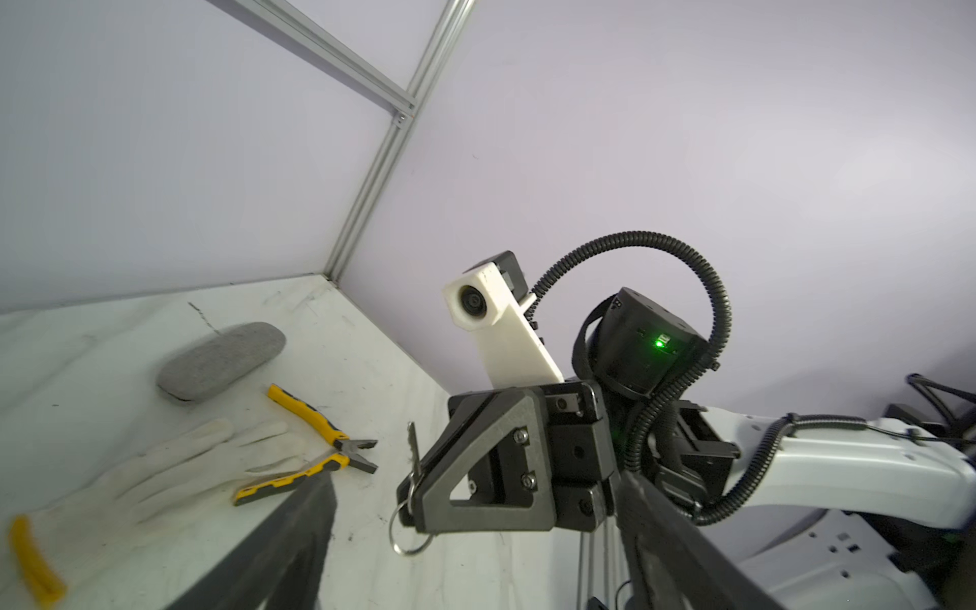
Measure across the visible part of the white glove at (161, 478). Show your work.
Real size ≈ 7.5 cm
Edges: (147, 451), (185, 524)
Apparent size = √((185 - 147)² + (524 - 451)²) = 82 px
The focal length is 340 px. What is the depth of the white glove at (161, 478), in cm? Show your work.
Depth = focal length × real size / apparent size = 340 × 7.5 / 82 = 31.1 cm
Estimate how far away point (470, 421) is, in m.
0.187
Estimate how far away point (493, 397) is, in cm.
19.4
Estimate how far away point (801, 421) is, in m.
0.274
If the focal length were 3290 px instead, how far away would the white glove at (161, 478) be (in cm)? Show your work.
Depth = focal length × real size / apparent size = 3290 × 7.5 / 82 = 300.9 cm
